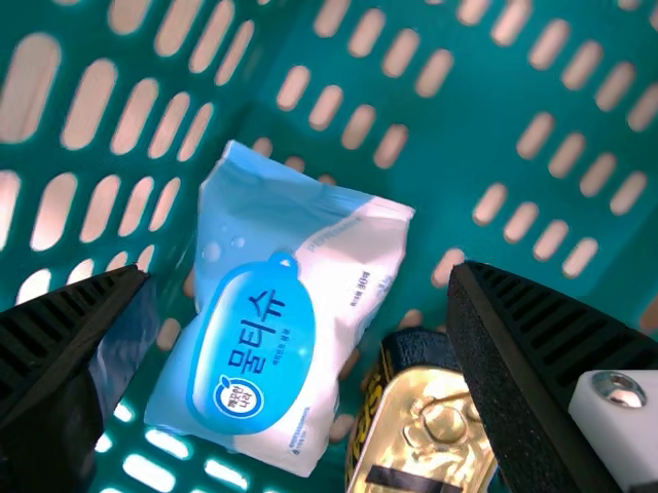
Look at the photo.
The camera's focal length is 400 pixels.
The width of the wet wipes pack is 6.9 cm.
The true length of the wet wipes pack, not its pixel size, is 11.9 cm.
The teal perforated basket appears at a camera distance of 18.5 cm.
